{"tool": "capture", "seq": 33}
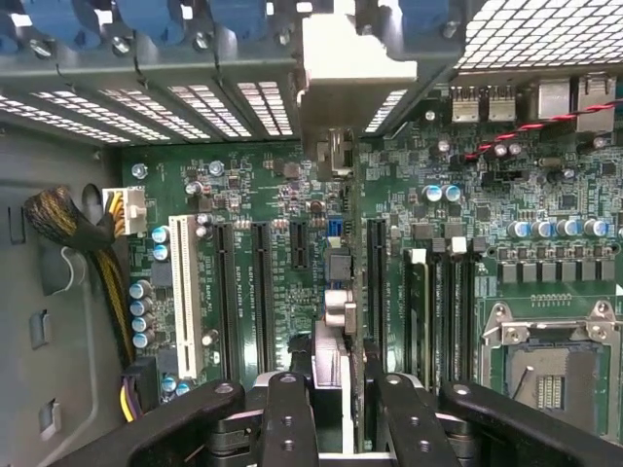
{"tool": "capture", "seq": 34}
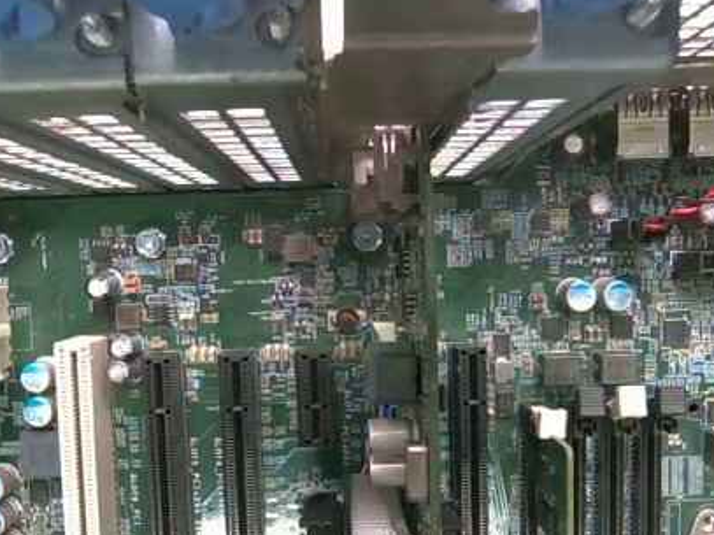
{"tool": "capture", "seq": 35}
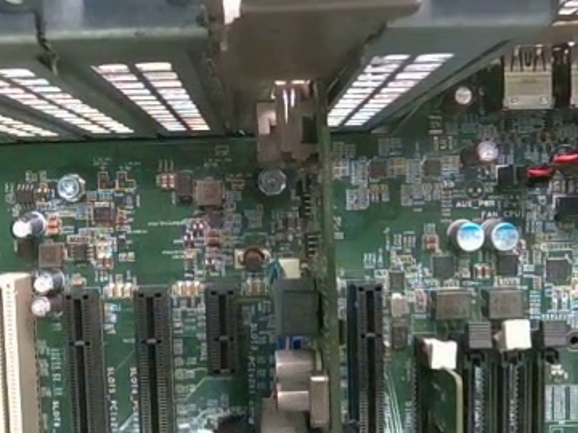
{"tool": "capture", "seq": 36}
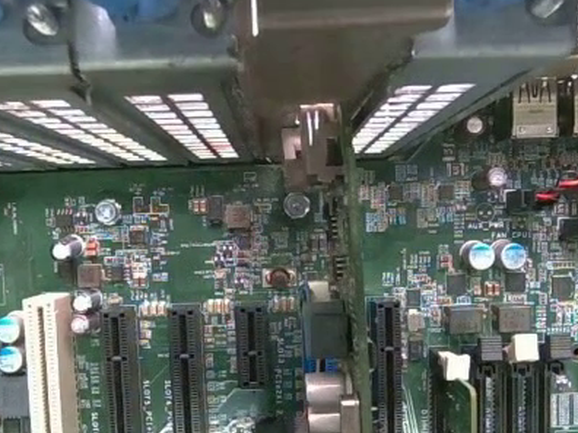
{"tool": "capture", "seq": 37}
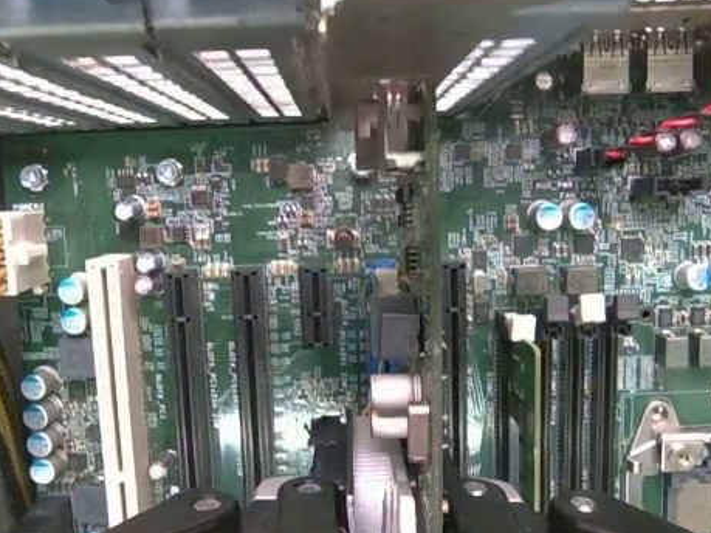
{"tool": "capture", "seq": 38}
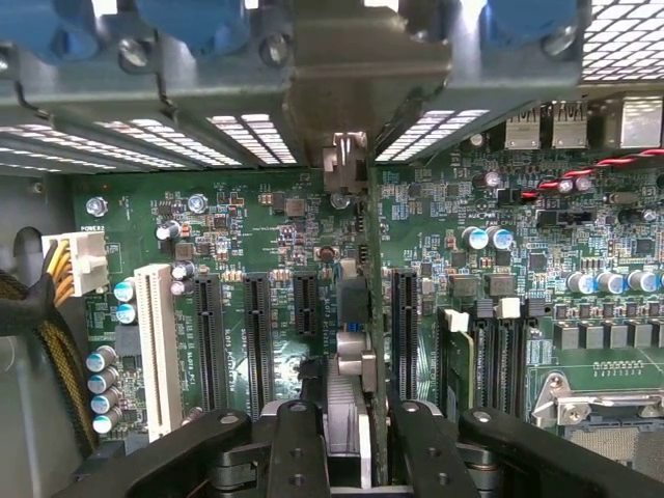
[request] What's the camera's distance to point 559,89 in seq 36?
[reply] 0.169 meters, roughly.
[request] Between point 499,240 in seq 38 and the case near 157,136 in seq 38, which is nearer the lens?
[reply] Closer: the case near 157,136 in seq 38
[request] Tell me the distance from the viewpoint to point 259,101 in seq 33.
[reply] It's about 0.131 meters away.
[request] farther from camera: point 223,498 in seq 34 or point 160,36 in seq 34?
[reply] That's point 223,498 in seq 34.
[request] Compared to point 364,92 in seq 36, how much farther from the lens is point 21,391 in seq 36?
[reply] By about 0.077 meters.
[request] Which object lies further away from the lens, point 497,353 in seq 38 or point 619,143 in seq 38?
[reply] That would be point 497,353 in seq 38.
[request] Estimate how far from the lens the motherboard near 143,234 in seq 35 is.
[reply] 0.183 meters.
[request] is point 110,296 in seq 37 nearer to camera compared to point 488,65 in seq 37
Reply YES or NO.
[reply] NO
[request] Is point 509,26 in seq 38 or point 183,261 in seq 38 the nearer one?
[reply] Point 509,26 in seq 38, I think.
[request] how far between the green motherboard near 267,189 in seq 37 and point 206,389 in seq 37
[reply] roughly 0.066 meters
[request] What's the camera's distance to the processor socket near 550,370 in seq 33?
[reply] 0.208 meters.
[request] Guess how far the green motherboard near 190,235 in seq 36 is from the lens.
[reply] It's 0.179 meters away.
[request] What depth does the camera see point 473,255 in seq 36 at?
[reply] I'd estimate 0.173 meters.
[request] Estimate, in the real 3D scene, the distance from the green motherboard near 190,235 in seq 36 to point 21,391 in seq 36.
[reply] ~0.071 meters
